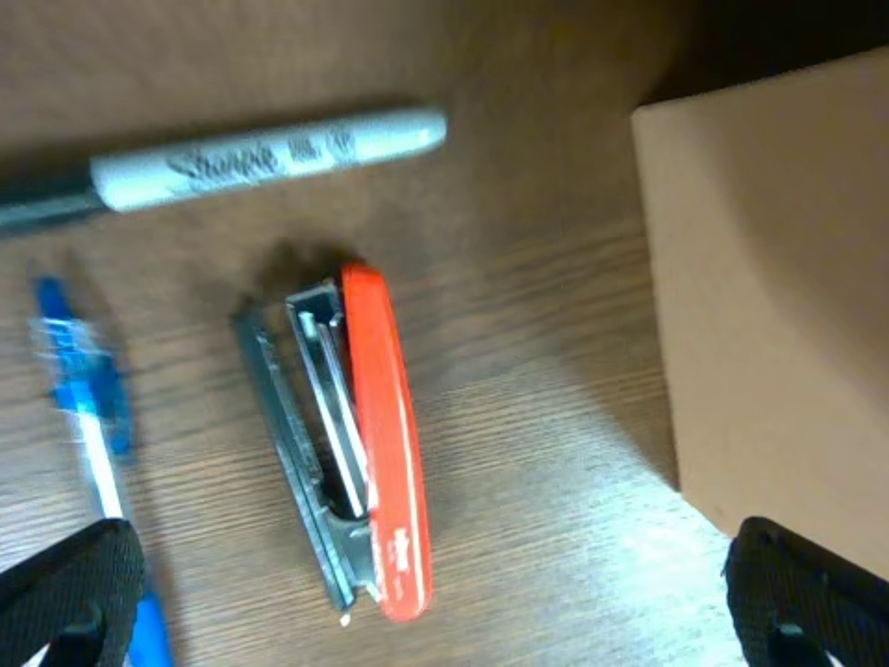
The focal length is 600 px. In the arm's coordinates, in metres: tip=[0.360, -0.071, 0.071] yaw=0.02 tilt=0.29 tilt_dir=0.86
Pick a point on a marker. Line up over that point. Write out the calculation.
Marker: pixel (130, 182)
Going straight down, the gripper lands at: (389, 399)
Offset right in the picture ≈ -0.062 m
Offset up in the picture ≈ 0.055 m
Picture right, in the arm's axes = (cos(yaw), sin(yaw)) = (cos(0.02), sin(0.02)) = (1.000, 0.020)
Picture up, in the arm's axes = (-sin(yaw), cos(yaw)) = (-0.020, 1.000)
Move = offset right × picture right + offset up × picture up = -0.062 × (1.000, 0.020) + 0.055 × (-0.020, 1.000) = (-0.063, 0.054) m
Target = tip + move = (0.360, -0.071) + (-0.063, 0.054) = (0.297, -0.017) m
Distance to move = √((-0.063)² + 0.054²) = 0.083 m
Lined up to begin with (within 0.02 m)? 0.083 ≥ 0.02, so no
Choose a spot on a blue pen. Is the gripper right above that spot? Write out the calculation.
Blue pen: pixel (89, 388)
Going straight down, the gripper lands at: (389, 399)
Offset right in the picture ≈ -0.078 m
Offset up in the picture ≈ 0.003 m
Picture right, in the arm's axes = (cos(yaw), sin(yaw)) = (cos(0.02), sin(0.02)) = (1.000, 0.020)
Picture up, in the arm's axes = (-sin(yaw), cos(yaw)) = (-0.020, 1.000)
Move = offset right × picture right + offset up × picture up = -0.078 × (1.000, 0.020) + 0.003 × (-0.020, 1.000) = (-0.078, 0.001) m
Target = tip + move = (0.360, -0.071) + (-0.078, 0.001) = (0.282, -0.070) m
Distance to move = √((-0.078)² + 0.001²) = 0.078 m
Lined up (within 0.02 m)? 0.078 ≥ 0.02, so no
